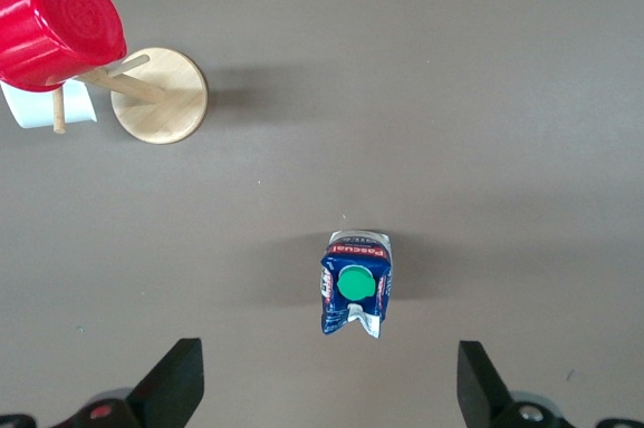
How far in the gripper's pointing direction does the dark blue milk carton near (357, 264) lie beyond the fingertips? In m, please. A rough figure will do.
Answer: 0.25
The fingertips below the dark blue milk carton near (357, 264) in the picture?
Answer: yes
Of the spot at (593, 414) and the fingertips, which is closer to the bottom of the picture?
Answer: the spot at (593, 414)
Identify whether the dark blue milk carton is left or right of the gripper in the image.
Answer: right
